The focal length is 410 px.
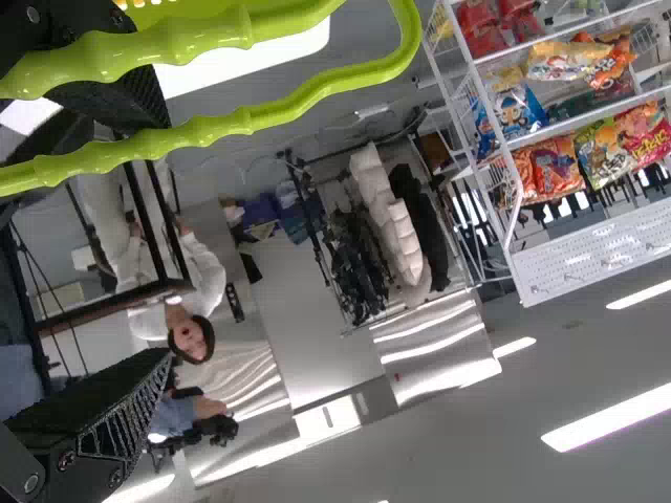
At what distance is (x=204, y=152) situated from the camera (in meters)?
2.909

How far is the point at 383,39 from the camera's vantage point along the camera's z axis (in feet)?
7.490

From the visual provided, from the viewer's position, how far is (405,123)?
3584 mm

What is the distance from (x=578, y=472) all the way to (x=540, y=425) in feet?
2.327

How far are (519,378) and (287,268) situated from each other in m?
2.833

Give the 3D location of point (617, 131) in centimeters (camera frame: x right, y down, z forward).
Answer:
(99.5, -41.0, 143.7)

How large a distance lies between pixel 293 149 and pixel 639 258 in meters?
2.488

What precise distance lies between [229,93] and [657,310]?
513.9 centimetres

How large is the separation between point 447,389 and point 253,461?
1871mm

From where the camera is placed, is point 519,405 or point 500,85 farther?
point 519,405

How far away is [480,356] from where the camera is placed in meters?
3.764

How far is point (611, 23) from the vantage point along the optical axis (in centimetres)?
135.7

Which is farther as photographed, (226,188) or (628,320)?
(628,320)

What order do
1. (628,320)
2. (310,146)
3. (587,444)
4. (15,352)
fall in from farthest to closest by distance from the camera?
(628,320), (310,146), (587,444), (15,352)

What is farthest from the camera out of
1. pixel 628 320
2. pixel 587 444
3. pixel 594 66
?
pixel 628 320

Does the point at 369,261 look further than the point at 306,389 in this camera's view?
No

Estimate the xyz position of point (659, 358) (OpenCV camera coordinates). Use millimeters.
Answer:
(2812, 965, 3525)

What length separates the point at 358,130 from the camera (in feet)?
11.126

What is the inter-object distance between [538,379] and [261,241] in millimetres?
3372

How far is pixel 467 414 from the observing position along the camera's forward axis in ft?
12.669

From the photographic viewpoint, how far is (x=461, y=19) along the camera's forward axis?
142.8 cm

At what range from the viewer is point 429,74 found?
112.03 inches

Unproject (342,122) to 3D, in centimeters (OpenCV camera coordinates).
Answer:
(5.8, -95.3, 312.3)
